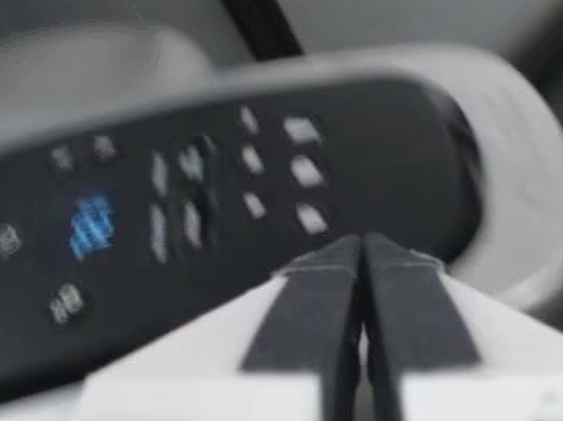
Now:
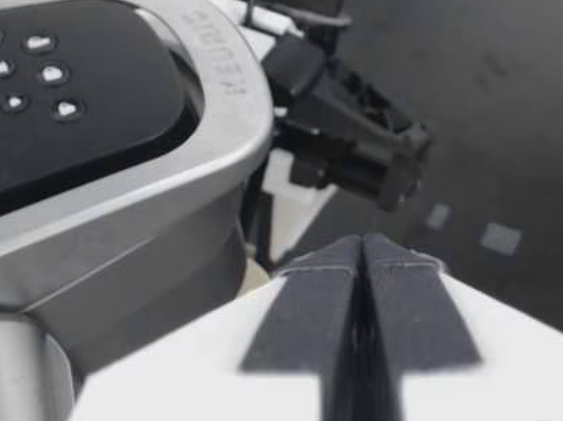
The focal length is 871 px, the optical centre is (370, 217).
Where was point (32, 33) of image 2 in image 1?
[292, 111]
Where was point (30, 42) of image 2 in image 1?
[289, 123]
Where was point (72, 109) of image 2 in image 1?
[317, 217]
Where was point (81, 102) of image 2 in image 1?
[328, 207]
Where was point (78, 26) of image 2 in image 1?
[347, 104]
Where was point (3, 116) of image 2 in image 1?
[237, 220]
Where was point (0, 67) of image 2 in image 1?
[248, 154]
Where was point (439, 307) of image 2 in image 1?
on the gripper
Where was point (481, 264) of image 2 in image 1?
out of view
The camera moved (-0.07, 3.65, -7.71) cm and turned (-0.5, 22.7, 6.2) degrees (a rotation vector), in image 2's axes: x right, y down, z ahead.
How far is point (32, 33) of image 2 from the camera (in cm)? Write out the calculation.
Match in image 1: (292, 111)
Lens distortion: small
Corrected for the turn = (292, 111) rotated by (0.5, -22.7, -6.2) degrees = (-103, 120)
Parallax in x = -103 - 32 = -135 px
Pixels from centre = -103 - 370 = -473 px
Depth = (focal length × move right - pixels from centre × move ahead) / parallax = (871 × (-0.07) - (-473) × (-7.71)) / (-135) = (-60.97 - 3646.83) / (-135) = -3707.8 / (-135) = 27.5 cm
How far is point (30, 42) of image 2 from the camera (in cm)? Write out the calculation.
Match in image 1: (289, 123)
Lens distortion: small
Corrected for the turn = (289, 123) rotated by (0.5, -22.7, -6.2) degrees = (-105, 134)
Parallax in x = -105 - 30 = -135 px
Pixels from centre = -105 - 370 = -475 px
Depth = (focal length × move right - pixels from centre × move ahead) / parallax = (871 × (-0.07) - (-475) × (-7.71)) / (-135) = (-60.97 - 3662.25) / (-135) = -3723.22 / (-135) = 27.6 cm
